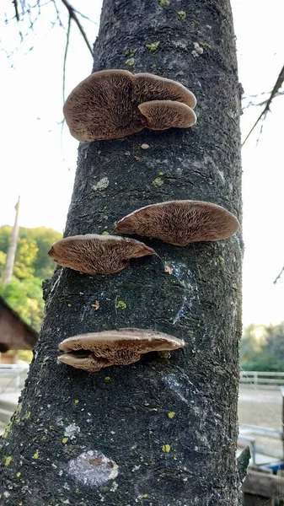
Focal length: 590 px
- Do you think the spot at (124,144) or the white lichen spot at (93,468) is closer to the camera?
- The white lichen spot at (93,468)
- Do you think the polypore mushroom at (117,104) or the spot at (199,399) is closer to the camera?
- The spot at (199,399)
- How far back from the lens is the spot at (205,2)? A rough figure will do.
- Approximately 84cm
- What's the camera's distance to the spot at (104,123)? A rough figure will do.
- Approximately 73cm
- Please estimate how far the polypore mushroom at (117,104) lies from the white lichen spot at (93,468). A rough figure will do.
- Approximately 42cm
